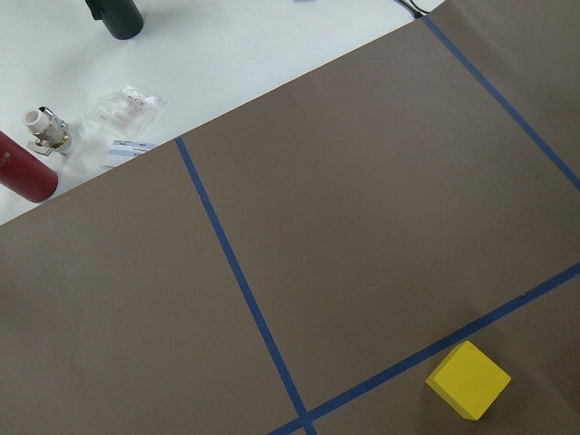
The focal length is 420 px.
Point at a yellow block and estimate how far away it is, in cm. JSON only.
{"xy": [468, 380], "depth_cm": 38.4}
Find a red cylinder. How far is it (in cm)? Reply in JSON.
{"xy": [24, 174], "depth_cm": 64.7}
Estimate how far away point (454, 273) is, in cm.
47.1
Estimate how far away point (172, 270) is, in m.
0.52
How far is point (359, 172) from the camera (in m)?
0.53
